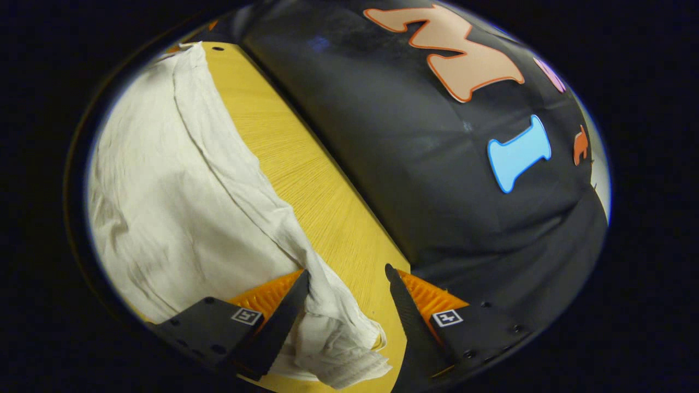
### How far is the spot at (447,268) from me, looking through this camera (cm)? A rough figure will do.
52 centimetres

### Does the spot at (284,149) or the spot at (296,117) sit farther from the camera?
The spot at (296,117)

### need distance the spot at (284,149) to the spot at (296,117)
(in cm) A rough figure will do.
16 centimetres

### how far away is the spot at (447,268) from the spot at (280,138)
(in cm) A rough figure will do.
67 centimetres

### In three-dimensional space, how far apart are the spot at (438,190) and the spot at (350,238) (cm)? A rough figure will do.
26 centimetres

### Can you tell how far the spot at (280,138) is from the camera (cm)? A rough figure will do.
28 centimetres

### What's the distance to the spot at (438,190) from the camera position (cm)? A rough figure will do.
41 centimetres

